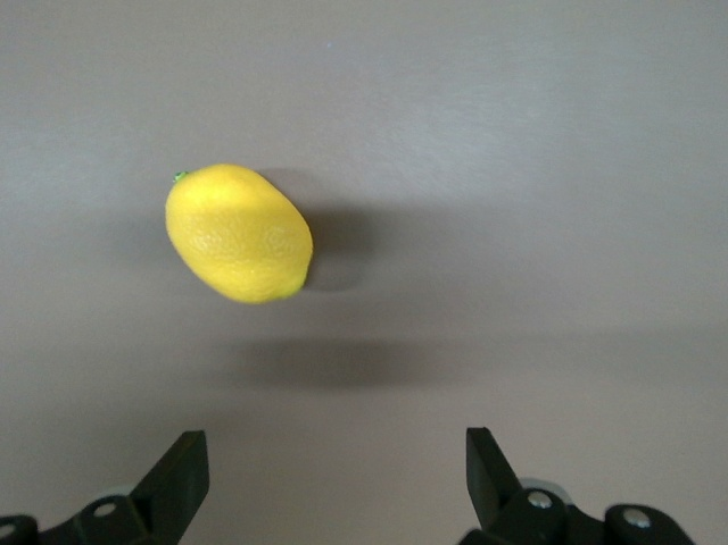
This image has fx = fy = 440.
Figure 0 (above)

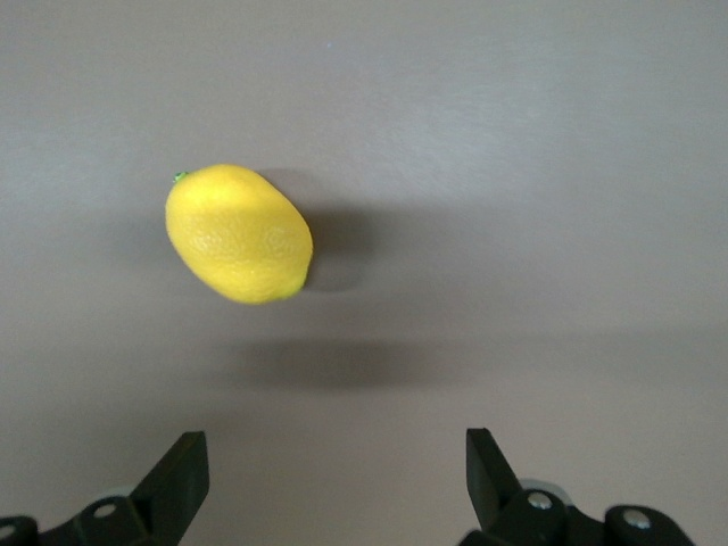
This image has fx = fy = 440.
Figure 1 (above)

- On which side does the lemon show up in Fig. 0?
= left
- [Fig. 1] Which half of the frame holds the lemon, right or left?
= left
